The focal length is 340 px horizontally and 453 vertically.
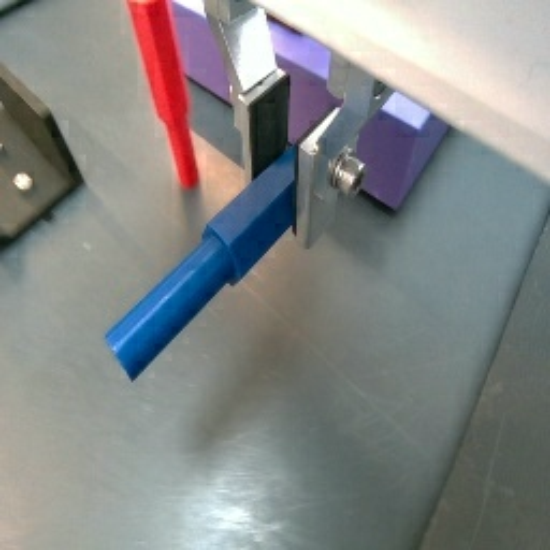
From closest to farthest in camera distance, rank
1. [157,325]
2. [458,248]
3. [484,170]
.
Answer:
1. [157,325]
2. [458,248]
3. [484,170]

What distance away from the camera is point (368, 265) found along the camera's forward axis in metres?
0.210

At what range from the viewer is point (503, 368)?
0.163 m

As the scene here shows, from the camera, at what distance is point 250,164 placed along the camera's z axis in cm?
15.0

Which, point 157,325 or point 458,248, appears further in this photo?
point 458,248

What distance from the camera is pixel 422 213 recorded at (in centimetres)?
22.7

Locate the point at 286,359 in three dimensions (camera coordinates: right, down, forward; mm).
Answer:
(10, 35, 185)

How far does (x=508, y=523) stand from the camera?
0.401 ft

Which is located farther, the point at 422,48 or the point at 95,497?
the point at 95,497

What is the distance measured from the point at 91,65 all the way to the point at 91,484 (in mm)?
303

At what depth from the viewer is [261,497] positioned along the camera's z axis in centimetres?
15.5

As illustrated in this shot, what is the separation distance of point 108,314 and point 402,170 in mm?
190

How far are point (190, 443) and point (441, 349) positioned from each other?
0.458 feet

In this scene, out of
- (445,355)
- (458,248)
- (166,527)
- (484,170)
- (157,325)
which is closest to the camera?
(157,325)

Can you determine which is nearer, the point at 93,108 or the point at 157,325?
the point at 157,325

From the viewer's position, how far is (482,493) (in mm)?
134

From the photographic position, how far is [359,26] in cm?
6.9

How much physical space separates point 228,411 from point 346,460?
61mm

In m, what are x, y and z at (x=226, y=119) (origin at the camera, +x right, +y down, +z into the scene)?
(-0.036, -0.098, 0.282)

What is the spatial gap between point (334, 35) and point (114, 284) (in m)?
0.183

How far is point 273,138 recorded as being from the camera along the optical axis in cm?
15.1

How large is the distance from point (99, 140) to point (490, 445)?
1.002 feet

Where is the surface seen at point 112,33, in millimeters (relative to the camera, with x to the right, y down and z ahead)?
(-168, -195, 358)
